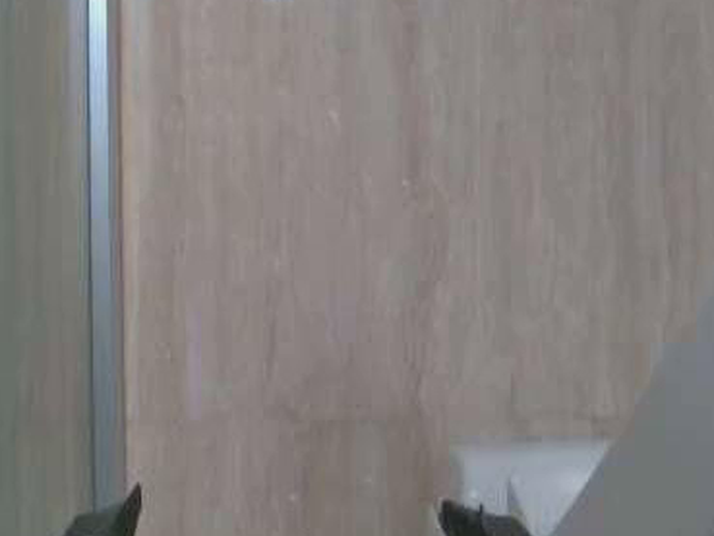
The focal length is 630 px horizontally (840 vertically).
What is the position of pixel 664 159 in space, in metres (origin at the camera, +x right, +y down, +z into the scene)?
(0.358, -0.094, 0.790)

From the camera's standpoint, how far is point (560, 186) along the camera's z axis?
78.0cm

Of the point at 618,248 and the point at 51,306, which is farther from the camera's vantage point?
the point at 618,248

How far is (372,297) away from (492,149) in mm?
194

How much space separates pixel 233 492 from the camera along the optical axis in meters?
0.727

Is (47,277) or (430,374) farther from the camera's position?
(430,374)

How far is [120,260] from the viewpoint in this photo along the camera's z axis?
2.364ft

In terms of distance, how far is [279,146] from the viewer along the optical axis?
761mm

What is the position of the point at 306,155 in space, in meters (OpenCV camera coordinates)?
(-0.063, -0.101, 0.762)

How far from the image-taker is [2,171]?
2.215 feet

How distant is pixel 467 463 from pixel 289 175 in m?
0.328

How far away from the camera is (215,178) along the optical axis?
0.754 metres

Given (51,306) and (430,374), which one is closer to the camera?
(51,306)

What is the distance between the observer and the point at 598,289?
77.9cm

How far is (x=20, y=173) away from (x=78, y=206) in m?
0.069

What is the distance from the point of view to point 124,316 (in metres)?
0.729

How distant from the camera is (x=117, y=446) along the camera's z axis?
70.1 cm

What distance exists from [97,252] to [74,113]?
0.128 metres

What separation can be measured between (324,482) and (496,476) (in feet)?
0.736

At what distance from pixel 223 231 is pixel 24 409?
0.952 ft

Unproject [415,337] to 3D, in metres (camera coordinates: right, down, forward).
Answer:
(0.067, 0.064, 0.759)
